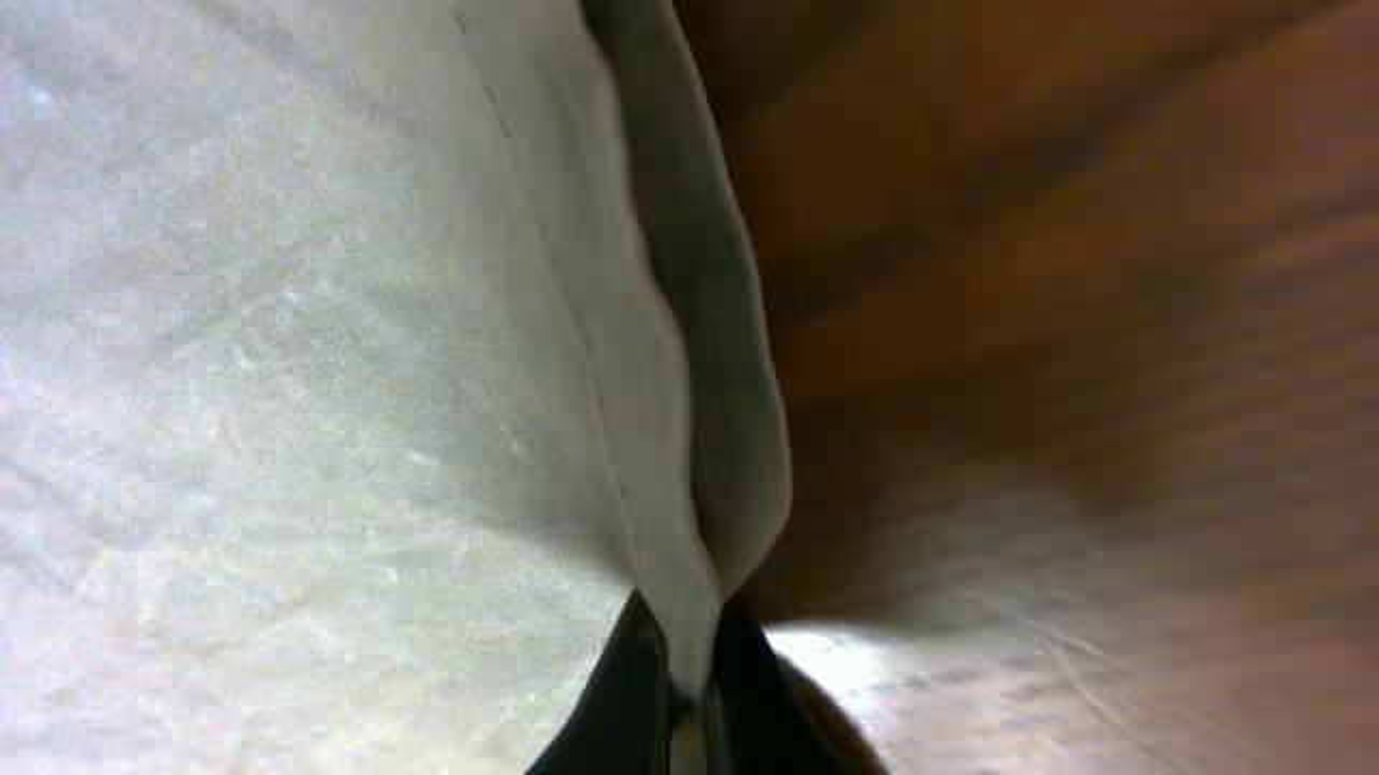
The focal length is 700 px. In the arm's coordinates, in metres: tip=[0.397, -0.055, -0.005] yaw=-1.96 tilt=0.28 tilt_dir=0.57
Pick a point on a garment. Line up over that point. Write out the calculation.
Garment: pixel (360, 472)
Spot straight below the gripper: (685, 631)
Gap right in the picture ≈ -0.048 m
Gap up in the picture ≈ 0.020 m
Picture right, in the arm's axes = (cos(yaw), sin(yaw)) = (cos(-1.96), sin(-1.96)) = (-0.379, -0.925)
Picture up, in the arm's axes = (-sin(yaw), cos(yaw)) = (0.925, -0.379)
Move = gap right * picture right + gap up * picture up = -0.048 * (-0.379, -0.925) + 0.020 * (0.925, -0.379) = (0.037, 0.037) m
Target = tip + move = (0.397, -0.055) + (0.037, 0.037) = (0.434, -0.018) m
Length of the move = sqrt(0.037^2 + 0.037^2) = 0.052 m
Lined up already (within 0.02 m)? 0.052 >= 0.02, so no
